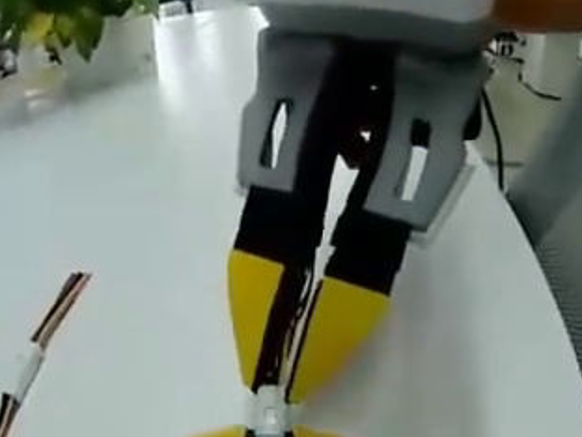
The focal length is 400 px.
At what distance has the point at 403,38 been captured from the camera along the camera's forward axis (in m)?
0.118

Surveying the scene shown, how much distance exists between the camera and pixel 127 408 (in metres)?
0.153

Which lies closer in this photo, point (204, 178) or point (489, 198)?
point (489, 198)

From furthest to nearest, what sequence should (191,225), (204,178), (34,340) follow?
(204,178), (191,225), (34,340)

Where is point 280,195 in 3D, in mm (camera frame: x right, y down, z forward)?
(-3, -8, 131)

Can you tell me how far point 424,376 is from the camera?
0.529 feet

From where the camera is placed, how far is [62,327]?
0.629 ft

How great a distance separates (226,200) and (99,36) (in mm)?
487

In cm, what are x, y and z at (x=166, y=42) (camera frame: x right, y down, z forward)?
(-33.7, -49.4, 97.9)

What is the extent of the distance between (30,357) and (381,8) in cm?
21.9

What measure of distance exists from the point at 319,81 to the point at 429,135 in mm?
43

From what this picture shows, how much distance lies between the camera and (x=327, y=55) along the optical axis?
0.134 metres

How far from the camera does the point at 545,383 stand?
0.148 metres

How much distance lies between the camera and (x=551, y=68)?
2.732 meters

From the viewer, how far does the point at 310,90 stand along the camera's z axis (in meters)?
0.135

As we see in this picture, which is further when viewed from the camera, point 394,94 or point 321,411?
point 321,411

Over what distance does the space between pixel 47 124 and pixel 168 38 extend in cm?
65.5

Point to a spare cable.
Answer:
[21, 383]
